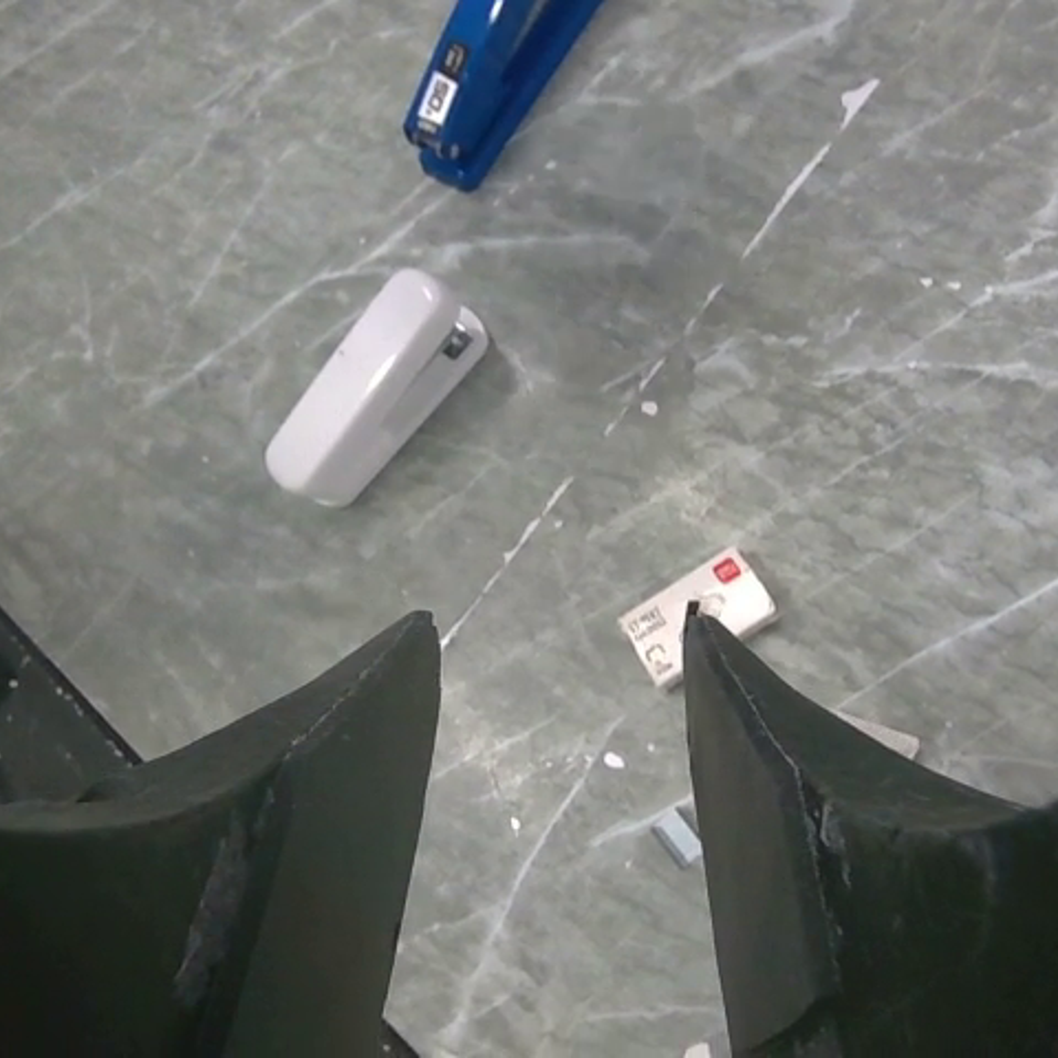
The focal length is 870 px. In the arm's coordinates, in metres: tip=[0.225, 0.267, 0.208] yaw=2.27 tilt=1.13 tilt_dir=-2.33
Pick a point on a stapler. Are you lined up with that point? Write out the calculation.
Stapler: pixel (408, 351)
Going straight down, the gripper lands at: (701, 692)
Offset right in the picture ≈ -0.104 m
Offset up in the picture ≈ 0.130 m
Picture right, in the arm's axes = (cos(yaw), sin(yaw)) = (cos(2.27), sin(2.27)) = (-0.644, 0.765)
Picture up, in the arm's axes = (-sin(yaw), cos(yaw)) = (-0.765, -0.644)
Move = offset right × picture right + offset up × picture up = -0.104 × (-0.644, 0.765) + 0.130 × (-0.765, -0.644) = (-0.032, -0.163) m
Goal = tip + move = (0.225, 0.267) + (-0.032, -0.163) = (0.193, 0.104) m
Distance to move = √((-0.032)² + (-0.163)²) = 0.166 m
Lined up (within 0.02 m)? 0.166 ≥ 0.02, so no
